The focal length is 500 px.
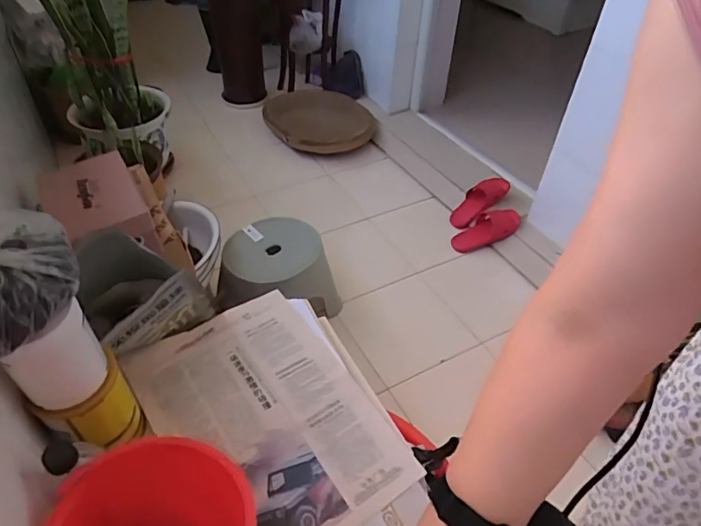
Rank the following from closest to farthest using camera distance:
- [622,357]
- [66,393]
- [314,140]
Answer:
[622,357] → [66,393] → [314,140]

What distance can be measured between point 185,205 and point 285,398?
29.40 inches

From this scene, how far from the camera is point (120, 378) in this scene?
25.69 inches

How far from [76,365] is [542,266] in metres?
1.384

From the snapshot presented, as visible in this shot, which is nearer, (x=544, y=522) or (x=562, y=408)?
(x=562, y=408)

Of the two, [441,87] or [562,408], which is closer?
[562,408]

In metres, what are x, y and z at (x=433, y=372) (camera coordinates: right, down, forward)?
(0.213, 0.284, 1.288)

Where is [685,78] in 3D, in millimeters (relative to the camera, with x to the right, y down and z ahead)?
(146, -81, 218)

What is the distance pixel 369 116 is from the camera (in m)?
2.238

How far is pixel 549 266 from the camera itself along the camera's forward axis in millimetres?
1589

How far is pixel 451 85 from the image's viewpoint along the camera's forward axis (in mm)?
2618

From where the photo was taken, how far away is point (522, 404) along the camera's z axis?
13.52 inches

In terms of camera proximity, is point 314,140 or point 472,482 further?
point 314,140

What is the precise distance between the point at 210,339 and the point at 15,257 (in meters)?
0.363

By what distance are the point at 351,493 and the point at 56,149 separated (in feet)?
6.686

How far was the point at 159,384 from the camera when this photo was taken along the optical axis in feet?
2.401

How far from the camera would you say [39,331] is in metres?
0.473

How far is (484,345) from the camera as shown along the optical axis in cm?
135.0

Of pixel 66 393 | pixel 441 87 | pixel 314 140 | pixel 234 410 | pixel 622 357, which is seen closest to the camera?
pixel 622 357

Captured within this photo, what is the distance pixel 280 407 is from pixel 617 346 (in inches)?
19.98

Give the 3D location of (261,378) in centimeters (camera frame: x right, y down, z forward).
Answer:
(-13.3, 17.3, 74.4)

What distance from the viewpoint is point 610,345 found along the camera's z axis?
0.311 metres

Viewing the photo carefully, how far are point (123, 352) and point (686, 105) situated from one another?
766mm
